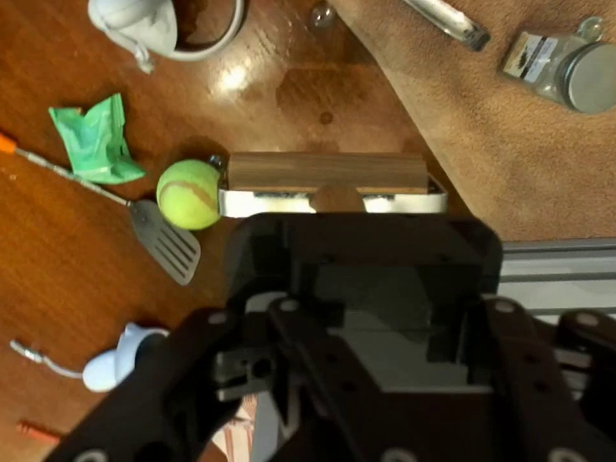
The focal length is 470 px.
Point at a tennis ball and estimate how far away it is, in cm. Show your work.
Pixel: (188, 181)
Endpoints: (188, 160), (188, 229)
Size in pixels = 229 - 160 = 69 px
Actual size ≈ 6.1 cm
Depth = focal length * actual size / size in pixels = 470 * 6.1 / 69 = 41.6 cm
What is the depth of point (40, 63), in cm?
41.3
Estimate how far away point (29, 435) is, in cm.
64.0
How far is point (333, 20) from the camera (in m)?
0.385
